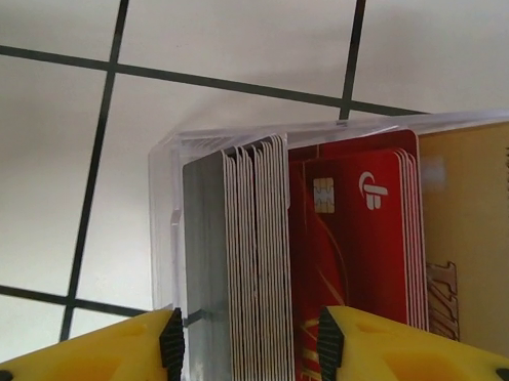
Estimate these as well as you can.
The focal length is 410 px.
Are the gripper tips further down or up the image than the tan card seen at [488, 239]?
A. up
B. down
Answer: B.
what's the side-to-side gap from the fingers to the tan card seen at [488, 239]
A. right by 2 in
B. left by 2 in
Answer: A.
